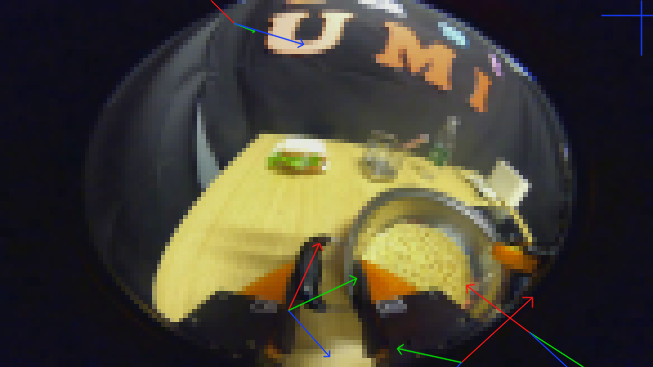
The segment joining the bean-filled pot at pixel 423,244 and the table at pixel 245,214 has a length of 0.286 meters.
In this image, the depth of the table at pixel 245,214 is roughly 0.227 meters.
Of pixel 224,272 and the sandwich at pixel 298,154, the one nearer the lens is pixel 224,272.
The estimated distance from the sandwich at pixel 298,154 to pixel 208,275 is 0.300 meters.
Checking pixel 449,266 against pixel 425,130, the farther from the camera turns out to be pixel 425,130.
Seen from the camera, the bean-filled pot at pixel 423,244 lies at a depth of 0.211 meters.
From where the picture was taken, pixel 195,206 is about 0.211 meters away.
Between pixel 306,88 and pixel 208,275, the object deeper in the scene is pixel 306,88.
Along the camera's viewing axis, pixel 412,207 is 0.233 meters out.
